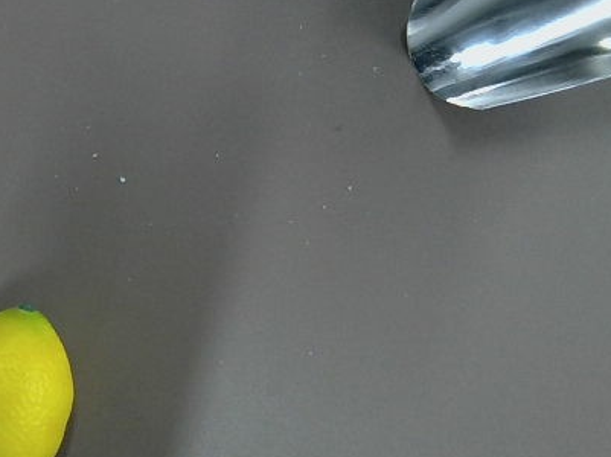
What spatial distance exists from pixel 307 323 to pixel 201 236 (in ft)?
0.231

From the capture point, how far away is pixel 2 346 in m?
0.316

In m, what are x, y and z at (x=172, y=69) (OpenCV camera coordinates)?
(-0.069, -0.084, 0.361)

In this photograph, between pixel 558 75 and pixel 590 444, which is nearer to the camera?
pixel 558 75

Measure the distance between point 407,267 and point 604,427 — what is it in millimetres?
126

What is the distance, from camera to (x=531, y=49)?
1.145 ft

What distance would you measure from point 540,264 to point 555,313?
0.084 feet

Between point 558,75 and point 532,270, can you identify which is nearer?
point 558,75

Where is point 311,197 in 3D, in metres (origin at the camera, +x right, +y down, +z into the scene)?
(0.003, -0.016, 0.366)

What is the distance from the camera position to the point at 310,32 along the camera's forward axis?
363 mm

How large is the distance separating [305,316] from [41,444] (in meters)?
0.141

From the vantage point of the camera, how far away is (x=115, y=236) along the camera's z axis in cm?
36.3

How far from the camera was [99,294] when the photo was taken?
1.195ft

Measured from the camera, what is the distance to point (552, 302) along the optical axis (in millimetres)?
373

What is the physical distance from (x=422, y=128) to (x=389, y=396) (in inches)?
5.45

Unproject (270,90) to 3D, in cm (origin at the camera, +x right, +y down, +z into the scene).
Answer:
(-1.8, -7.2, 36.3)

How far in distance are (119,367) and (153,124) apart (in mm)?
129

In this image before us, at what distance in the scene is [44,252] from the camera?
1.188 ft

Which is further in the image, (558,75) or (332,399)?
(332,399)

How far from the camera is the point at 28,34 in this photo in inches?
14.09

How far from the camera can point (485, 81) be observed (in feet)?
1.161
